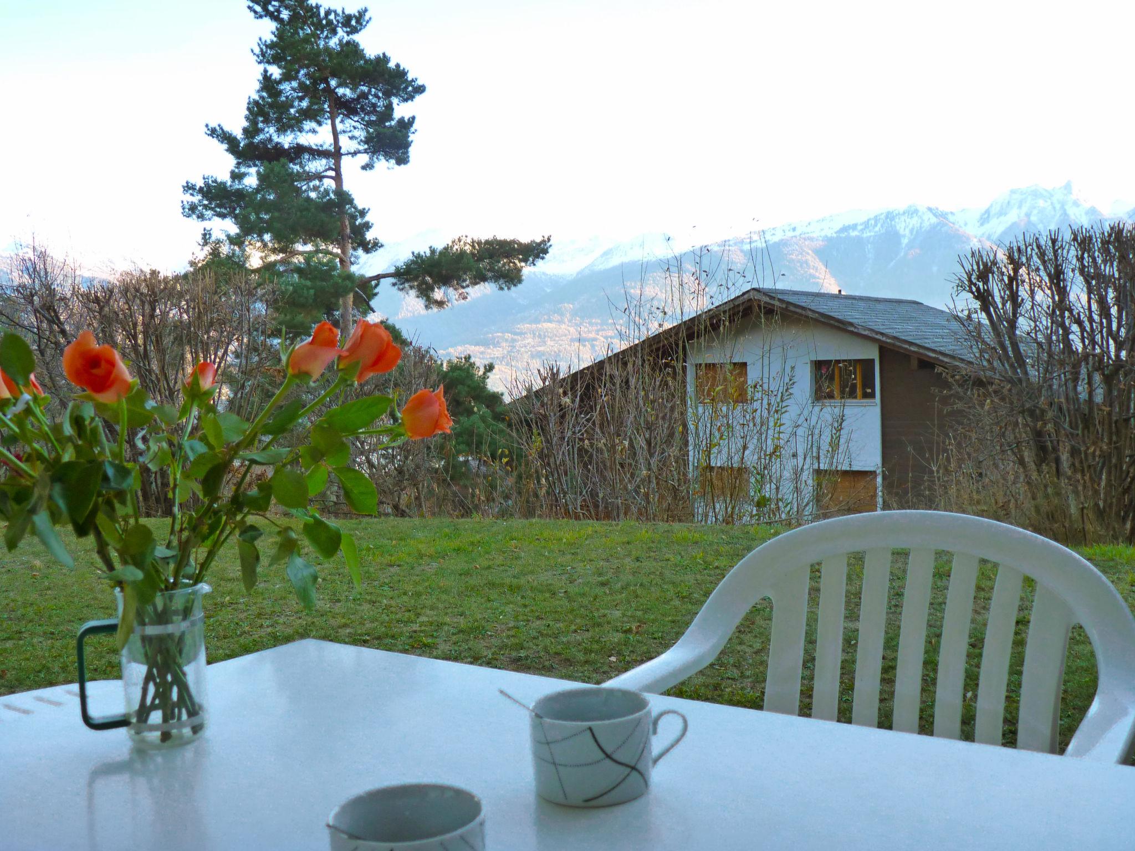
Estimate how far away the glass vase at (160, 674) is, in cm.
85.8
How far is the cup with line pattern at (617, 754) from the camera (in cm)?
72.3
